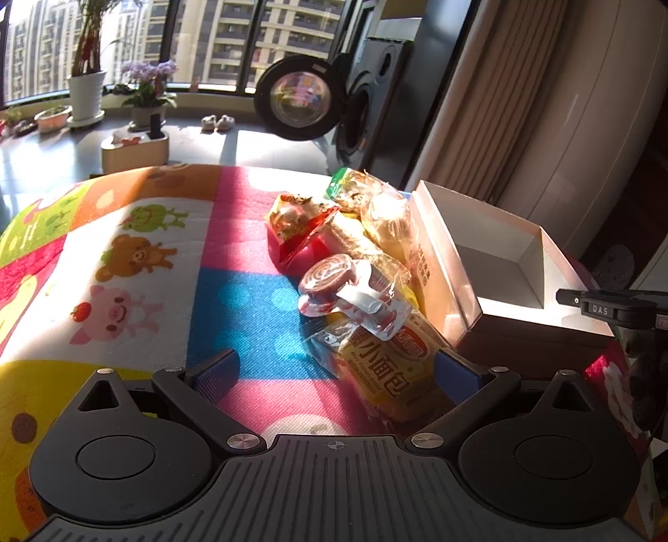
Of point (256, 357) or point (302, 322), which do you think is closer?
point (256, 357)

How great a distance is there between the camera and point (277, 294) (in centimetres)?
24.3

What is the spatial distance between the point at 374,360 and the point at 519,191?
2.906ft

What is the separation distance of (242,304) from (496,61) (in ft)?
2.872

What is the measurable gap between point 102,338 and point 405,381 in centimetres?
19.9

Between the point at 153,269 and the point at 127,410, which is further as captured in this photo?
the point at 153,269

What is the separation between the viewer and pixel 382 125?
45.51 inches

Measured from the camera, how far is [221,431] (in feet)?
0.208

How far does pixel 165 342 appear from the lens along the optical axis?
0.183 m

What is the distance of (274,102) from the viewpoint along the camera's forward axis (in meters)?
1.526

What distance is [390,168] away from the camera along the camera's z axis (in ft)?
3.471

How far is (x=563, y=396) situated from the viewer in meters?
0.076

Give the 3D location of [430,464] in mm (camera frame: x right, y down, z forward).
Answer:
(19, 38, 52)

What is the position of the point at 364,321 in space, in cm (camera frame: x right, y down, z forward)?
(1.7, 2.7, 17.9)

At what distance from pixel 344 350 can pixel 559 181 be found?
83.5 cm

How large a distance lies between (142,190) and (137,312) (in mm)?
184

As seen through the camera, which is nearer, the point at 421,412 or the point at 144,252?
the point at 421,412

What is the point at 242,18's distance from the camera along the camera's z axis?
1715 millimetres

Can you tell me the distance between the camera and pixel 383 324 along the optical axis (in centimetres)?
17.2

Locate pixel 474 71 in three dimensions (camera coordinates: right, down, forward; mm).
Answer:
(369, -543, 634)

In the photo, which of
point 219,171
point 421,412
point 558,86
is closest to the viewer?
point 421,412

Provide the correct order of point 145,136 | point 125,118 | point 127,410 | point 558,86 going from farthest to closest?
point 125,118 > point 145,136 > point 558,86 > point 127,410

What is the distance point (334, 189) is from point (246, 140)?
1.814 metres
